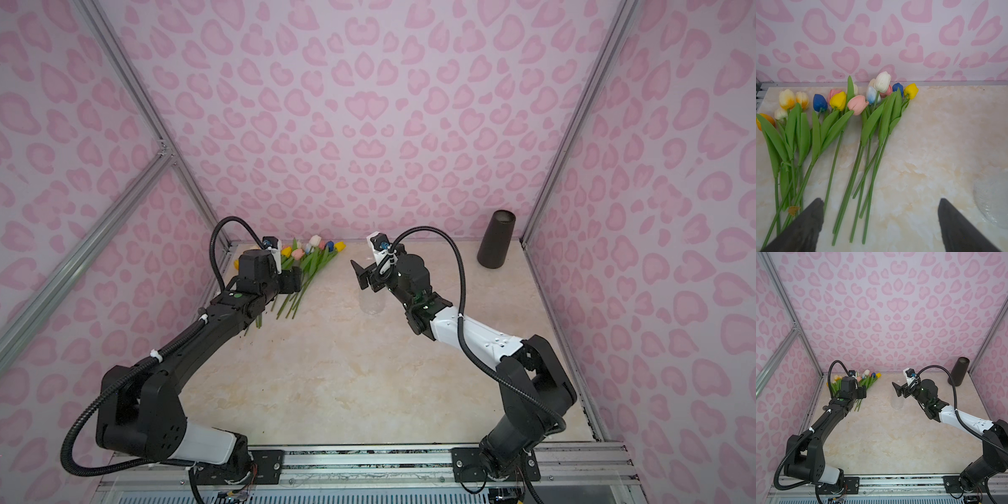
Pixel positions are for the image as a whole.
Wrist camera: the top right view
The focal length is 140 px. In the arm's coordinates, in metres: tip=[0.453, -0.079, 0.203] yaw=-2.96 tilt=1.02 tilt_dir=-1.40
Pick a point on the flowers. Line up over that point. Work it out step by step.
Flowers: pixel (839, 131)
Going straight down, the gripper lands at: (875, 215)
Gap right in the picture ≈ -0.079 m
Gap up in the picture ≈ 0.146 m
Picture right, in the arm's axes = (cos(yaw), sin(yaw)) = (cos(-2.96), sin(-2.96)) = (-0.984, -0.181)
Picture up, in the arm's axes = (-sin(yaw), cos(yaw)) = (0.181, -0.984)
Move = gap right × picture right + gap up × picture up = -0.079 × (-0.984, -0.181) + 0.146 × (0.181, -0.984) = (0.104, -0.129) m
New position = tip + move = (0.453, -0.079) + (0.104, -0.129) = (0.557, -0.208) m
Length of the move = √(0.104² + (-0.129)²) = 0.166 m
Already lined up (within 0.02 m)? 0.166 ≥ 0.02, so no
